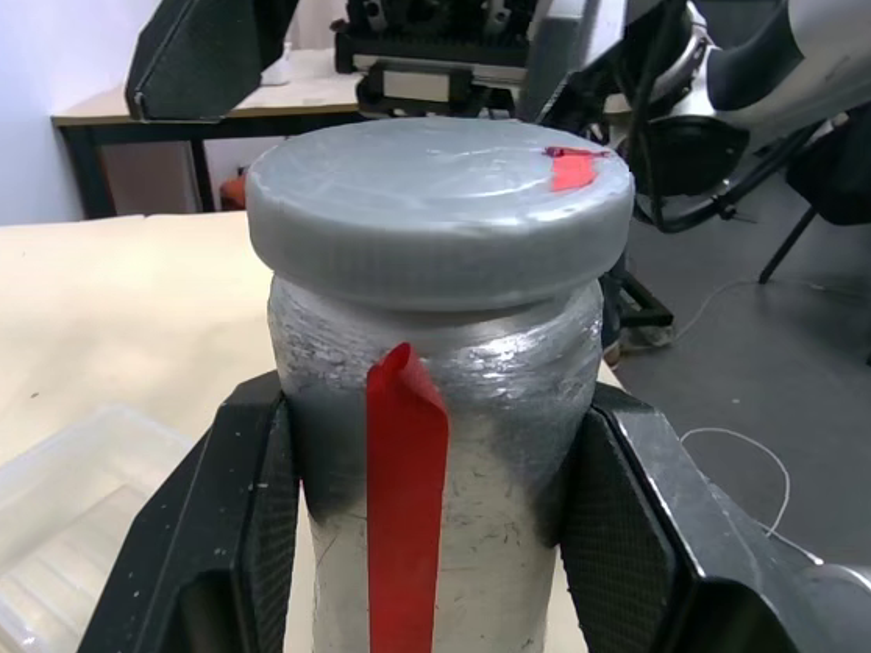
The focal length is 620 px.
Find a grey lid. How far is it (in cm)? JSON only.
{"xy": [405, 213], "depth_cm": 6.2}
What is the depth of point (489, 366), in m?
0.068
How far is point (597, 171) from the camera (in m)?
0.072
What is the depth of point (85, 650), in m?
0.057
